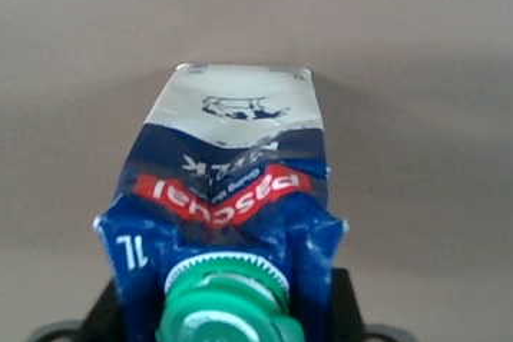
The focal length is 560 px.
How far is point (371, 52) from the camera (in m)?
0.309
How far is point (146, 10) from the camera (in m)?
0.304
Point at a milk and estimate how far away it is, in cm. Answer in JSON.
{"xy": [227, 181], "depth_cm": 15.0}
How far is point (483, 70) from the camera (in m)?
0.311
